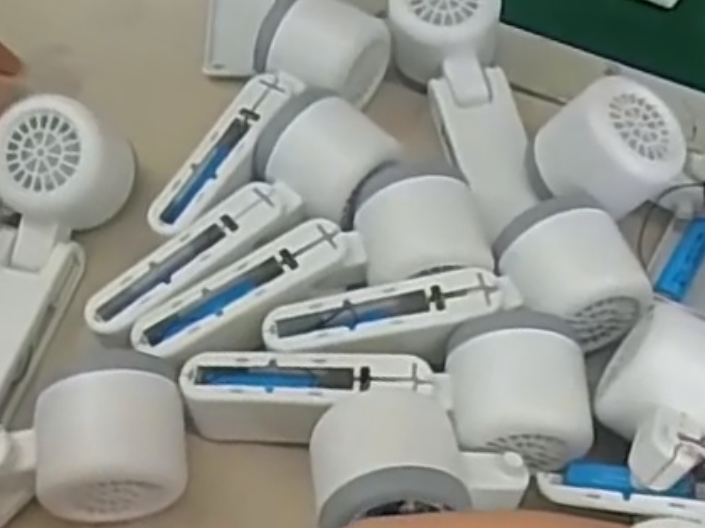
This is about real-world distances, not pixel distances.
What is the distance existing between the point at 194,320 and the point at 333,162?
0.098 meters

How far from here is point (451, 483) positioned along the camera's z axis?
363mm

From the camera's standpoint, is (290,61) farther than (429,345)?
Yes

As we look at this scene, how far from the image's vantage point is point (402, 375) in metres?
0.408

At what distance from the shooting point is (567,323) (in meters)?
0.421

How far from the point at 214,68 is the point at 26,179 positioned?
139 millimetres

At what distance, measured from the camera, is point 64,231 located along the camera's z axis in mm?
476

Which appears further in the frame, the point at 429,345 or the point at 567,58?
the point at 567,58

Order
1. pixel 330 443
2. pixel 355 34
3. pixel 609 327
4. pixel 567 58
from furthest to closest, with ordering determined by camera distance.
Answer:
pixel 567 58, pixel 355 34, pixel 609 327, pixel 330 443

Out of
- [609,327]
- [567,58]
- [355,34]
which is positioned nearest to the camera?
[609,327]

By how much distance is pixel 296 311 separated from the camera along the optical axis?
43.3 centimetres

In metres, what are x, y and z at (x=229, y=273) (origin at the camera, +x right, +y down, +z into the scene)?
(-0.055, 0.004, 0.440)

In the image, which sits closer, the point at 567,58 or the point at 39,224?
the point at 39,224

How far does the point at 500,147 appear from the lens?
0.492 m

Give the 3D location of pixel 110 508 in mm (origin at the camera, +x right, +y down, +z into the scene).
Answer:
(-97, 98, 396)

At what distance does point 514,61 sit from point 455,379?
8.77 inches

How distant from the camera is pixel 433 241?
1.461ft

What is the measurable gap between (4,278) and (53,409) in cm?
9.3

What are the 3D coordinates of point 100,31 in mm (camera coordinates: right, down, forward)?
(-147, -136, 577)

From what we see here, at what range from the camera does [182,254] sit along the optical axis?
0.447 metres

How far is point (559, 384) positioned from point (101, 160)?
231 millimetres

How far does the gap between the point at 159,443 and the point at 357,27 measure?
0.231 m

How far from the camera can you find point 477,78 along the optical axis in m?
0.511
